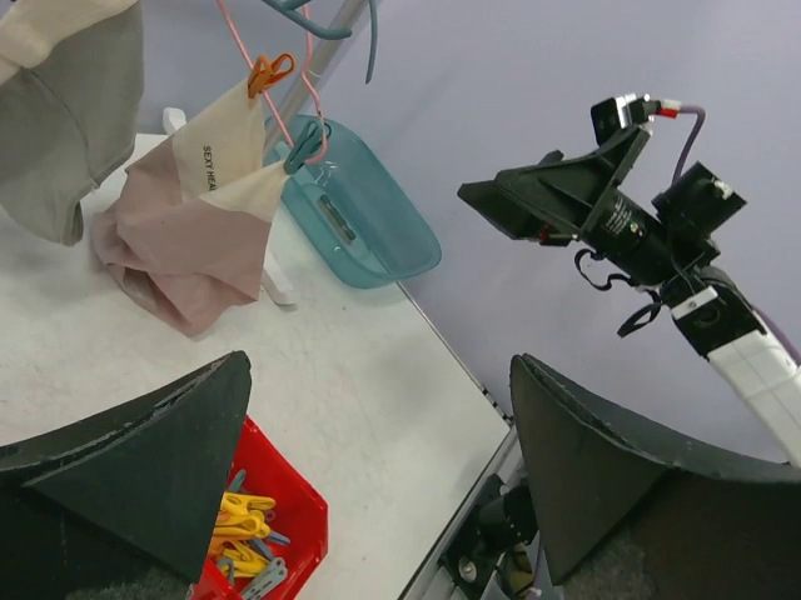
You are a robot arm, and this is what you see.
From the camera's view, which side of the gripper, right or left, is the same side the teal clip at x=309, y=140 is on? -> left
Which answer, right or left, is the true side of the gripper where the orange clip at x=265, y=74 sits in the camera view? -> left
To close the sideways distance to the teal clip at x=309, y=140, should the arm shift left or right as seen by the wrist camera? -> left
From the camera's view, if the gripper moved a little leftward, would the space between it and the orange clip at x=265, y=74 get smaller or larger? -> smaller
